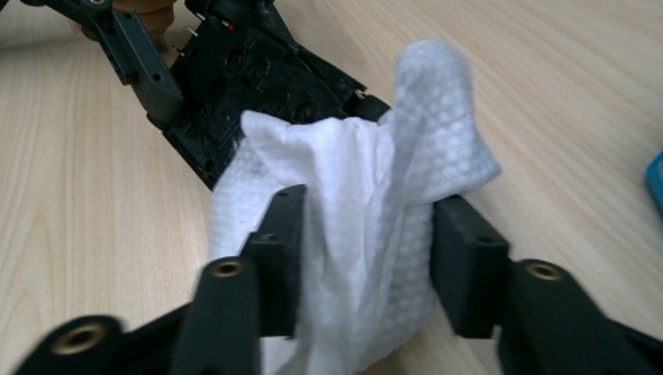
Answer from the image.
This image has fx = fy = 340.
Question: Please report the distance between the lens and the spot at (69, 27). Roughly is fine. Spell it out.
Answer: twenty-eight centimetres

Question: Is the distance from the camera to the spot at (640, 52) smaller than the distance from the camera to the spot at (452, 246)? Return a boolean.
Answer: false

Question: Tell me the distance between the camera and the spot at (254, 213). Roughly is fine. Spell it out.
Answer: ten centimetres

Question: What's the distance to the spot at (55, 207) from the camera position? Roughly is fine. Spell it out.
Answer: seventeen centimetres

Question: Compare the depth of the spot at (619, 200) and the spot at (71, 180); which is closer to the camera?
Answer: the spot at (619, 200)

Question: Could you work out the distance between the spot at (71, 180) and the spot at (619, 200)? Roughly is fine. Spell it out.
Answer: twenty-six centimetres

